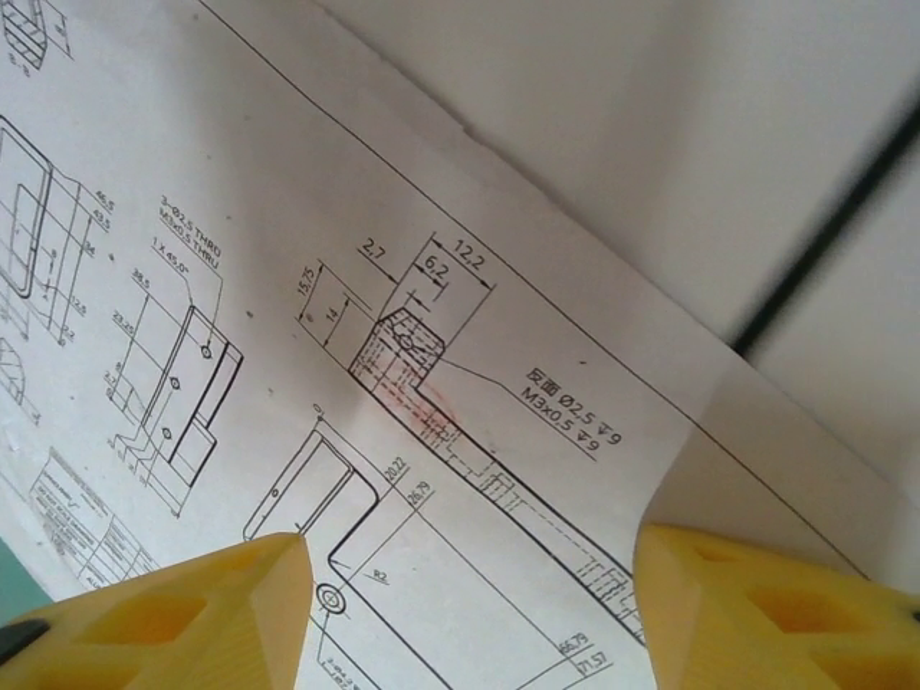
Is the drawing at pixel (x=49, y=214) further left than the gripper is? yes
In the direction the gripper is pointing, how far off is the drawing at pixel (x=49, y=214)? ~70 millimetres
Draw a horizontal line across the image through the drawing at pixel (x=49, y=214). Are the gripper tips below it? yes
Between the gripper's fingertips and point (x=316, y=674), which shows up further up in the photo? the gripper's fingertips
